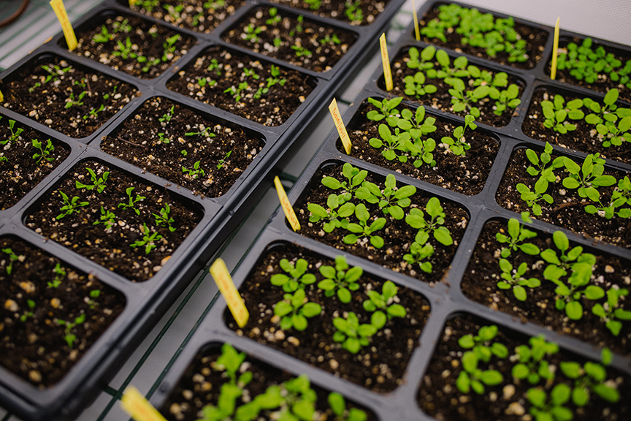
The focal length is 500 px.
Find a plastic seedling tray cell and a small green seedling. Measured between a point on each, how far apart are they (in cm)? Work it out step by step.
Plastic seedling tray cell: at (130, 44), depth ≈ 51.1 cm
Small green seedling: at (484, 343), depth ≈ 31.5 cm
Difference in the image plane ≈ 39.3 cm
Depth difference = 51.1 - 31.5 = 19.6 cm
Total distance = √(difference in the image plane² + depth difference²) = √(39.3² + 19.6²) = 43.9 cm
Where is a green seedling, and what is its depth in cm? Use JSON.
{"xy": [589, 382], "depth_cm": 28.6}
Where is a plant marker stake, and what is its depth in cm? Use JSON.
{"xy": [229, 291], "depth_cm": 30.3}
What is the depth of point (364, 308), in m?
0.330
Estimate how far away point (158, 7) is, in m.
0.567
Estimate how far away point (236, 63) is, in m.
0.502
